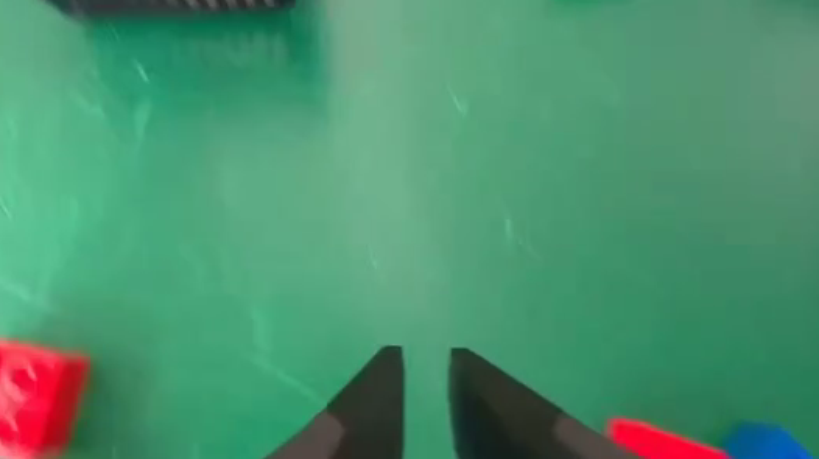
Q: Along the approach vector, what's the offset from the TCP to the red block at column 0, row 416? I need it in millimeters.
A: approximately 36mm
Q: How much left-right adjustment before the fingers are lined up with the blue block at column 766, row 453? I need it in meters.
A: 0.127m to the right
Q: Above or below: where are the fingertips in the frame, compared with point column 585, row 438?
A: above
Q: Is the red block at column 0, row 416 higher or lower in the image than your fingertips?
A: lower
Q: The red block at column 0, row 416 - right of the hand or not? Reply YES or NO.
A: NO
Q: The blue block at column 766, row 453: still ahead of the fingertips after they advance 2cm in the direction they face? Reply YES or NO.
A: YES
